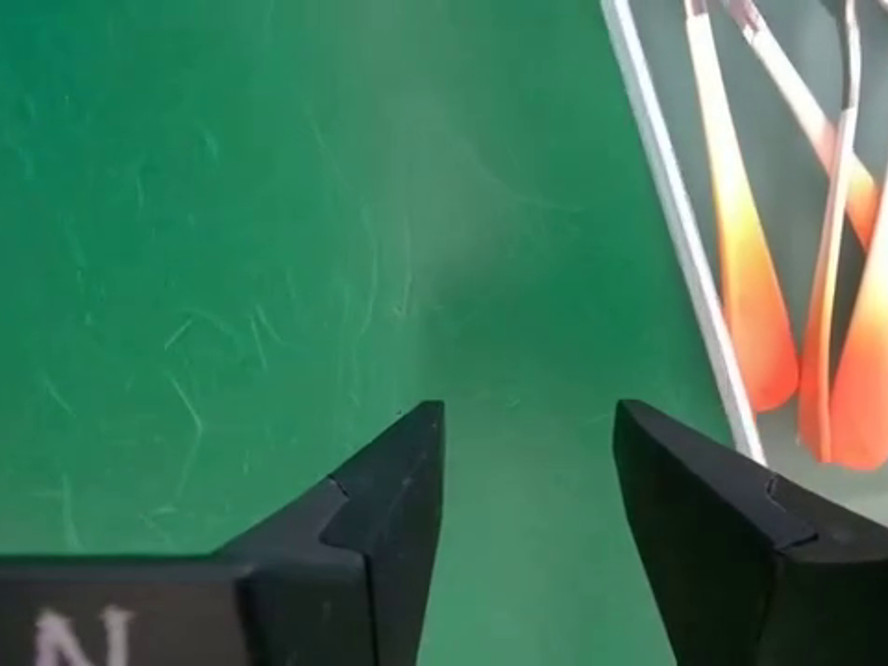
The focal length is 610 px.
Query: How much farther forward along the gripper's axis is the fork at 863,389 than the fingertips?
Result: Roughly 2.1 in.
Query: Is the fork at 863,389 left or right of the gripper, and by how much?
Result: Right 3.7 in.
